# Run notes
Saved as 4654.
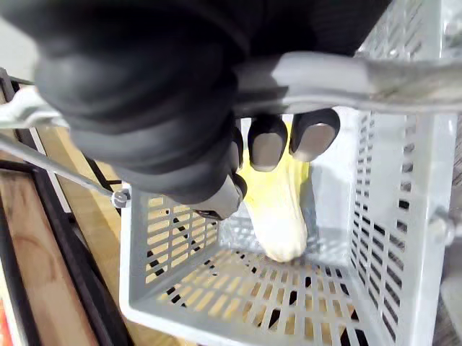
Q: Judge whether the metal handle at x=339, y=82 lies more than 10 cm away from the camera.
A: Nope.
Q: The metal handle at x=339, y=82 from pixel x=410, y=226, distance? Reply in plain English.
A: About 16.6 cm apart.
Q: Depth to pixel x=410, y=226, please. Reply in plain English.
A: 16.9 cm or so.
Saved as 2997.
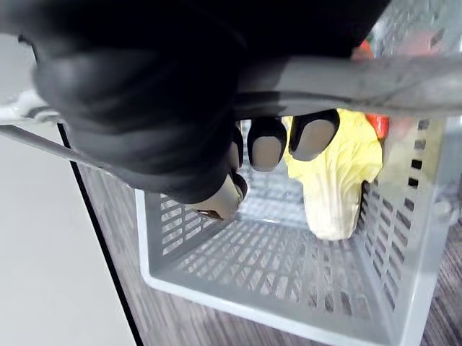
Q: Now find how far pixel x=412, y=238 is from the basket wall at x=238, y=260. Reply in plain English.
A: It's about 20.6 cm.
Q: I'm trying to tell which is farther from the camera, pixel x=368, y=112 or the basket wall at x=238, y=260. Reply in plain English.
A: Probably the basket wall at x=238, y=260.
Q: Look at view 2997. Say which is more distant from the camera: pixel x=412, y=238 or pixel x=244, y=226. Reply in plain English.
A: It would be pixel x=244, y=226.
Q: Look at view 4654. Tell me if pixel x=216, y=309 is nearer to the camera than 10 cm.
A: Nope.
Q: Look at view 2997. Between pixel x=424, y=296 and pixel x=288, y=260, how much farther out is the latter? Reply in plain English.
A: Around 13.4 cm deeper.
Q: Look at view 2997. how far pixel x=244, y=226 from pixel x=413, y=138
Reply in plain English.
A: I get 25.8 cm.
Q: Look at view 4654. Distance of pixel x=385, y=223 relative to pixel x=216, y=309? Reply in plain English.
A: The distance is about 20.7 cm.
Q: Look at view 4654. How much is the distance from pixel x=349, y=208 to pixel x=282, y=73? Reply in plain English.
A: 32.4 cm or so.
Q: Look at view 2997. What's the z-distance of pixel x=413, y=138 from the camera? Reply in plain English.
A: It's roughly 18.5 cm from the lens.
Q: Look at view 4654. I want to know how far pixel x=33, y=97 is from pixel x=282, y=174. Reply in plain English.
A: They're about 27.6 cm apart.
